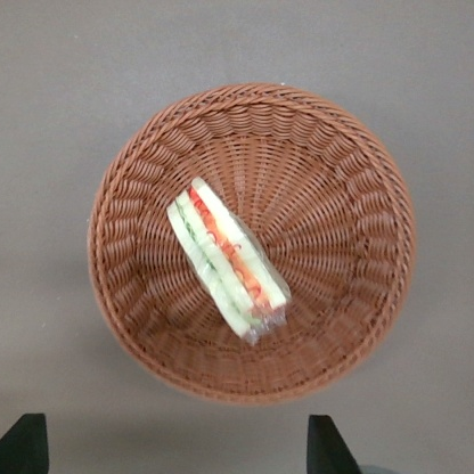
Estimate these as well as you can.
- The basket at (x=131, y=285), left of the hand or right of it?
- left
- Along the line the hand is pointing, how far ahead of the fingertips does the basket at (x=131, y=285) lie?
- 27.5 centimetres
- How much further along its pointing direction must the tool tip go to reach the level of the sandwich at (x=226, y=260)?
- 19.9 centimetres
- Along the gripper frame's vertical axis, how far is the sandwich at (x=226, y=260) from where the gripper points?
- 3.5 centimetres up
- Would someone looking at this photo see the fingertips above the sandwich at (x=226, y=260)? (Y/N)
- N
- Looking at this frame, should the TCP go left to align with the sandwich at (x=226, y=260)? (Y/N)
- N
